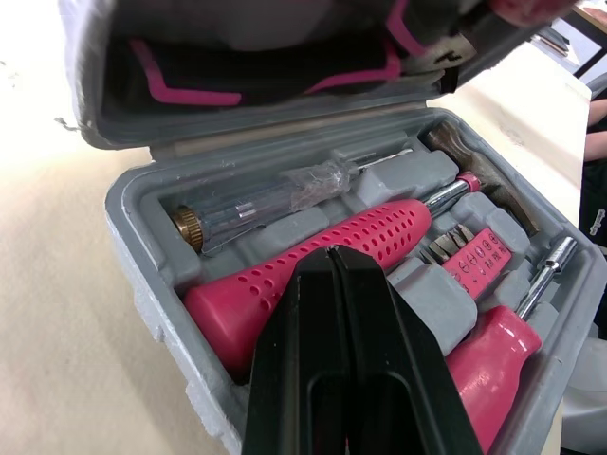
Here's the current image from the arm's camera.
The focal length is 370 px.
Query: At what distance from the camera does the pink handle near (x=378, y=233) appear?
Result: 4.9 in
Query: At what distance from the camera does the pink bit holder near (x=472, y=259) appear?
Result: 5.5 in
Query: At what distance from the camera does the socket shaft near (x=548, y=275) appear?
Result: 6.1 in
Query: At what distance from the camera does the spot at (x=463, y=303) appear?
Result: 4.7 in
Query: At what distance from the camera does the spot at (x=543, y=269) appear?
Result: 6.2 in
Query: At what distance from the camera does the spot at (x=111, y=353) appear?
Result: 4.0 in
